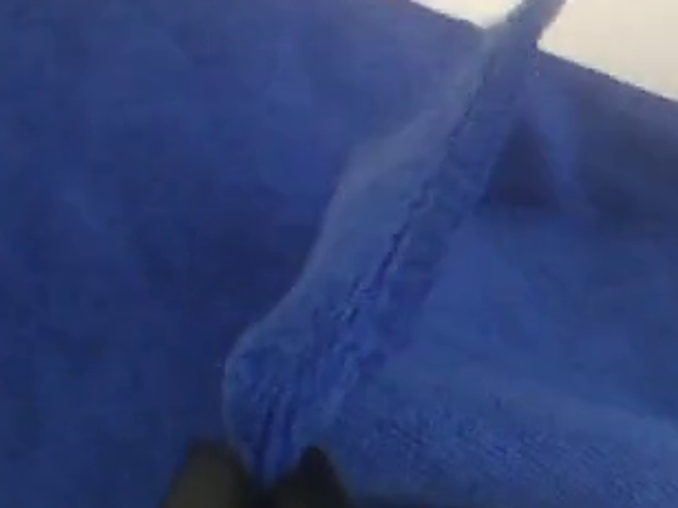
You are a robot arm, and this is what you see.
**How far back from the lens is pixel <221, 157> in m? Tell me briefly.**
Somewhere near 0.27 metres.

**Can you estimate how far pixel <297, 182> is from pixel <674, 9> in m? Tell me briefly.**
That's roughly 0.10 metres.

**Estimate depth: pixel <674, 9>. [m] Tell me briefly.**
Pixel <674, 9> sits about 0.27 metres away.

**Pixel <339, 146> from pixel <221, 157>, distance in m? Tell me briefly.**
They're about 0.03 metres apart.

**Is pixel <339, 146> less than 0.2 metres away from where the picture was taken?**
no

**please estimate depth for pixel <175, 431>
[m] Tell me briefly.**
Its depth is about 0.26 metres.

**Report the point-to-point distance between pixel <175, 431> and pixel <14, 396>. [m] Tell me briefly.**
I'd say 0.04 metres.

**Find the distance between pixel <14, 396> and the camera. [m] Tell me briefly.**
Somewhere near 0.26 metres.

